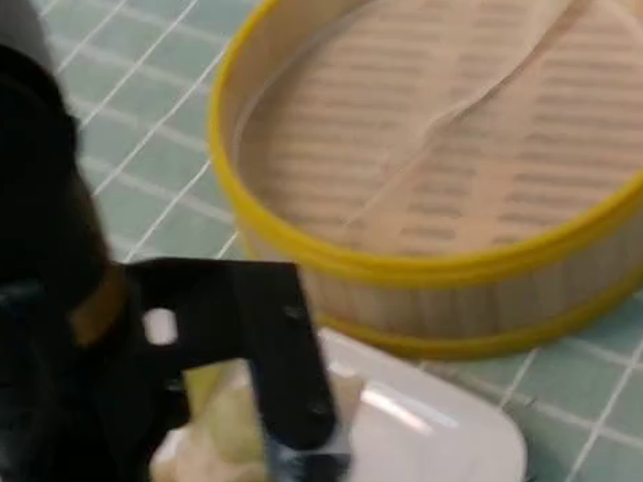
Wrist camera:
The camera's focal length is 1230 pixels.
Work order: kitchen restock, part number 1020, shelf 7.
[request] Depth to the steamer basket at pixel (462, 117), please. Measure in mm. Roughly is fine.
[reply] 674 millimeters.
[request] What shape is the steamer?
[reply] The steamer is round, with a low, upright side.
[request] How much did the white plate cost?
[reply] Can't tell from the photo.
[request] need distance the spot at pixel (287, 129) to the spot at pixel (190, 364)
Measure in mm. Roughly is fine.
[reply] 308 millimeters.
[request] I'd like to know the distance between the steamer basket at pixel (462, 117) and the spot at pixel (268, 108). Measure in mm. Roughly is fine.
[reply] 110 millimeters.
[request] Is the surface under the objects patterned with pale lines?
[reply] Yes, it is.
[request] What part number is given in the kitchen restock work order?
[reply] The part number given is 1020.
